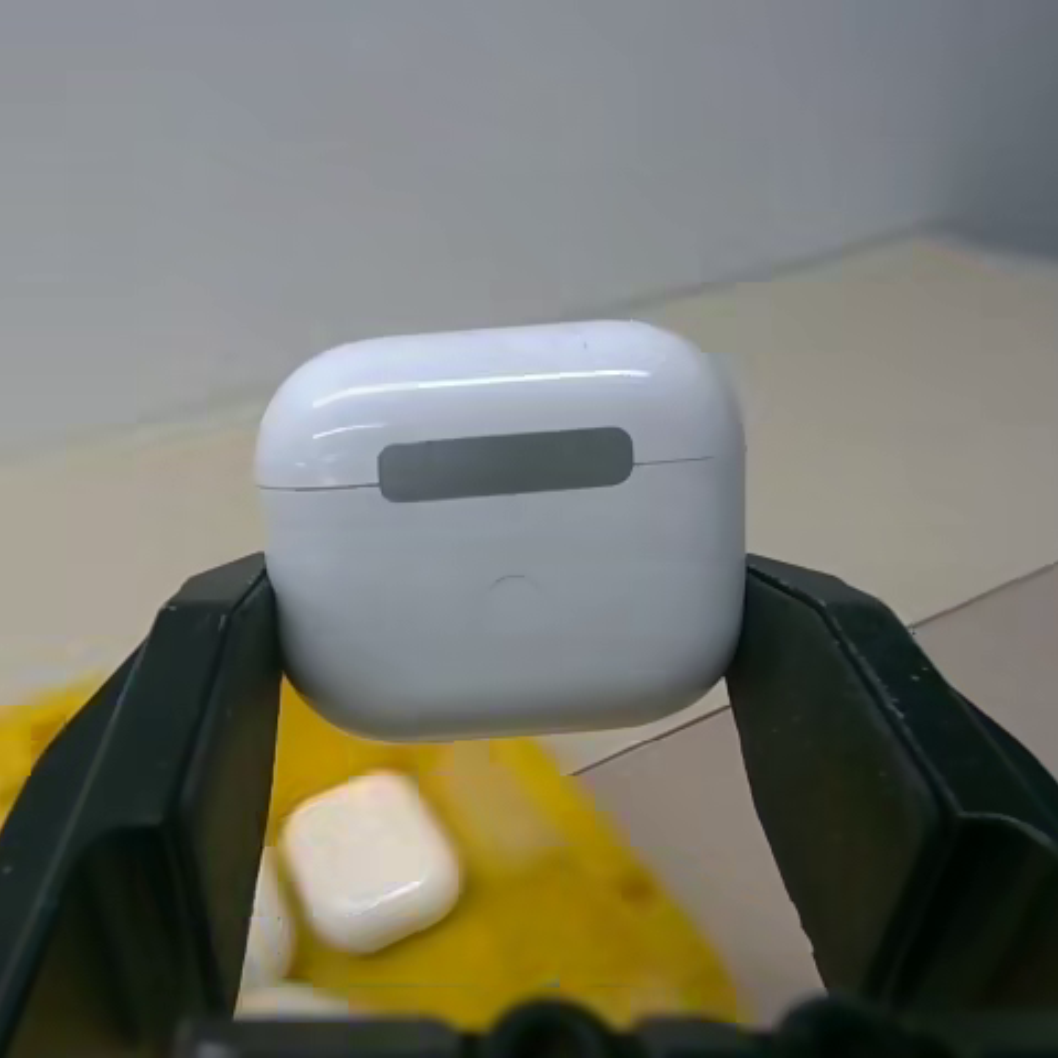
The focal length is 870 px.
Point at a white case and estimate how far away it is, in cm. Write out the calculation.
Position in the image: (503, 508)
Endpoints: (267, 547), (740, 515)
Apparent size = √((740 - 267)² + (547 - 515)²) = 474 px
Actual size ≈ 4.7 cm
Distance = focal length × actual size / apparent size = 870 × 4.7 / 474 = 8.6 cm
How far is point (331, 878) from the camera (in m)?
0.231
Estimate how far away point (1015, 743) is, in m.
0.064
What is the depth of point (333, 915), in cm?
22.3
